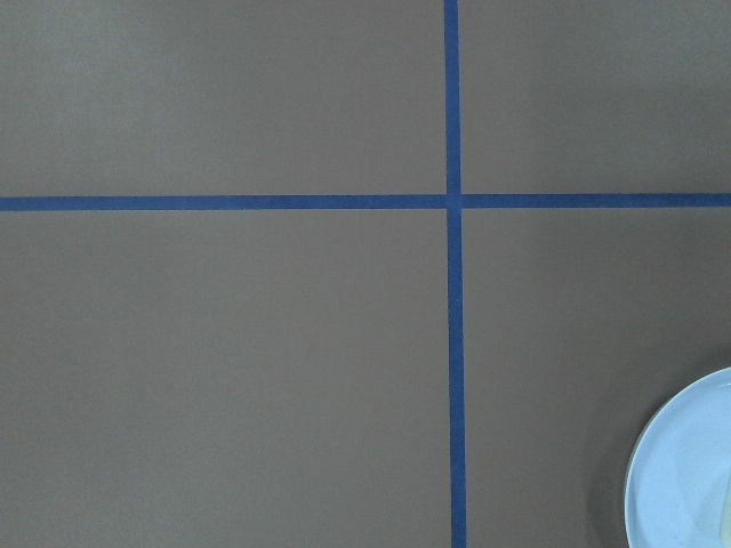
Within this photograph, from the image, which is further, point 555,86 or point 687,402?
point 555,86

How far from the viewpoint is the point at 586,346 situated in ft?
1.162

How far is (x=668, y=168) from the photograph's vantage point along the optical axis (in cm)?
36.3

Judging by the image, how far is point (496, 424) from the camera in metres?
0.351

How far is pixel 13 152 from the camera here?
370 mm

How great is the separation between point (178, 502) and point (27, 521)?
102 mm

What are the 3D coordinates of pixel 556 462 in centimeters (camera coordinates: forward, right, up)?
(34.8, 12.5, -12.2)

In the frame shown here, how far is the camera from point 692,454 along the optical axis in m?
0.344

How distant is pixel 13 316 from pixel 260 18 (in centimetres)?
26.8

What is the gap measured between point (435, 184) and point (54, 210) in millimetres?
264

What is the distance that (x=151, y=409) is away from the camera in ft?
1.167

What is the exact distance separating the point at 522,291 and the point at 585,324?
4.7 centimetres

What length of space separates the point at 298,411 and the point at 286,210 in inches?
5.36

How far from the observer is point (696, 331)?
35.4cm

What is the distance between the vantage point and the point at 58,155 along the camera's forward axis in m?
0.370

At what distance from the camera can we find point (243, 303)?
360 millimetres

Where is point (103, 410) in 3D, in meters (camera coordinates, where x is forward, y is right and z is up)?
(0.356, -0.176, -0.089)

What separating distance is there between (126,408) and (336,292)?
16.0cm

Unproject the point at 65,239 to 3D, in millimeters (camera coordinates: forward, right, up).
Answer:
(365, -207, 26)
